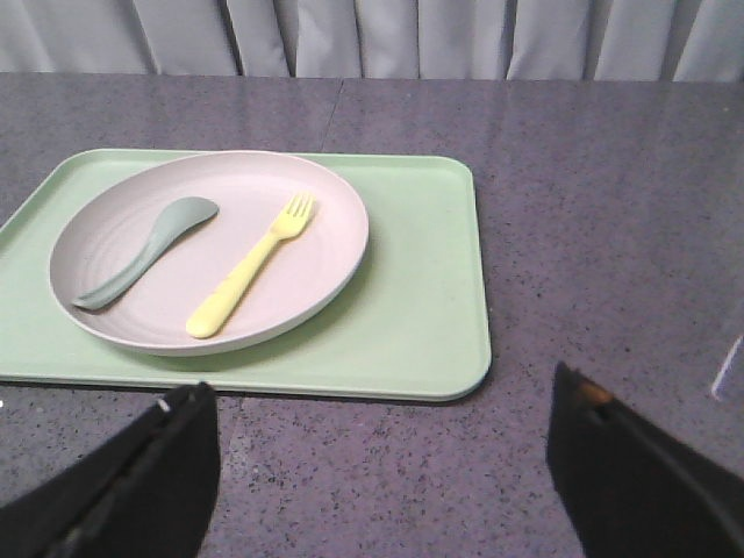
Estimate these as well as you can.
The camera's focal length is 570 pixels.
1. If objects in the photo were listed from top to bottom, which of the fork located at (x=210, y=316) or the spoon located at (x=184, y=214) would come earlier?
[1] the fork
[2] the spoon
2
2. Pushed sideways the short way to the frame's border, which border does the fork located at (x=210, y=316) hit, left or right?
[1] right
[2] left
2
